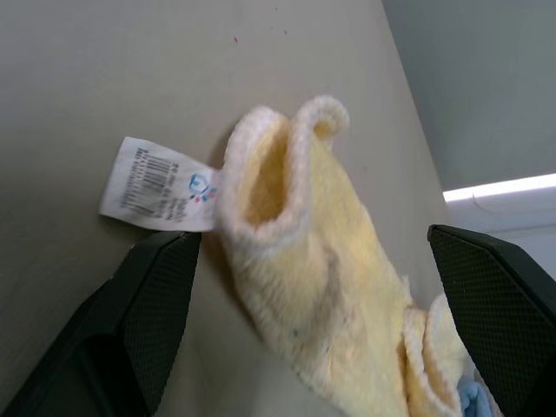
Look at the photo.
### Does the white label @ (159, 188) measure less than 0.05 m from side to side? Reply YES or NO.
YES

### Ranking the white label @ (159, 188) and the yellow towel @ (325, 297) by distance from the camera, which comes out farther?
That's the yellow towel.

